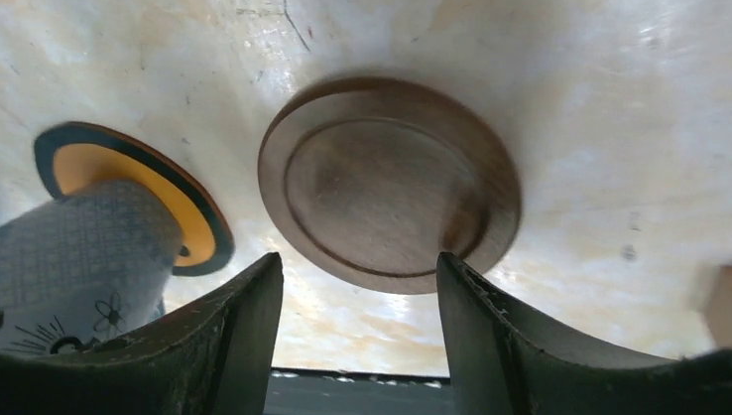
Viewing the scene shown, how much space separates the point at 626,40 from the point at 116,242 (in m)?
0.169

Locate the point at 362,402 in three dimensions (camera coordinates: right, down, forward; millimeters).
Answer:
(-2, 117, 260)

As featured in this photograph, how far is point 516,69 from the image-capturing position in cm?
11.0

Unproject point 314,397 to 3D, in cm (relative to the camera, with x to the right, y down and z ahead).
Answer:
(-3.2, 12.0, 27.3)

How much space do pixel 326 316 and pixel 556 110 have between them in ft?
0.471

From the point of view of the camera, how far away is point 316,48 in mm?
120

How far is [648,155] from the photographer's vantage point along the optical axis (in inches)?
4.55

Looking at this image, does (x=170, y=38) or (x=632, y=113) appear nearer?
(x=632, y=113)

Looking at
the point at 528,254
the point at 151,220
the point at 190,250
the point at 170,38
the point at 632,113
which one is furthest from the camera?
the point at 190,250

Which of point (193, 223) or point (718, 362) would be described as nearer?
point (718, 362)

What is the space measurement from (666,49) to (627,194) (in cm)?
4.4

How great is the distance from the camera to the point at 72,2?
0.130 meters

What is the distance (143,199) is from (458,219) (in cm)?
12.5

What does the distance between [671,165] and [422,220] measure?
76 mm

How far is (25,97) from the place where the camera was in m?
0.162

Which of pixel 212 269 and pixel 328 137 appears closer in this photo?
pixel 328 137

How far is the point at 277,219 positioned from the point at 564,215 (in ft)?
0.341

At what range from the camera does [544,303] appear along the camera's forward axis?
165 mm

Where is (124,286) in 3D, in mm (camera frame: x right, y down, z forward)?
(-85, 28, 151)

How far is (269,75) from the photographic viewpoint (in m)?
0.129

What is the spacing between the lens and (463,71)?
11.3 cm

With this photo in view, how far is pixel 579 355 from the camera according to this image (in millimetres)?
64

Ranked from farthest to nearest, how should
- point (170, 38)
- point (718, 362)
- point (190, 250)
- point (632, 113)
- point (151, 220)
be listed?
point (190, 250) > point (151, 220) > point (170, 38) > point (632, 113) > point (718, 362)
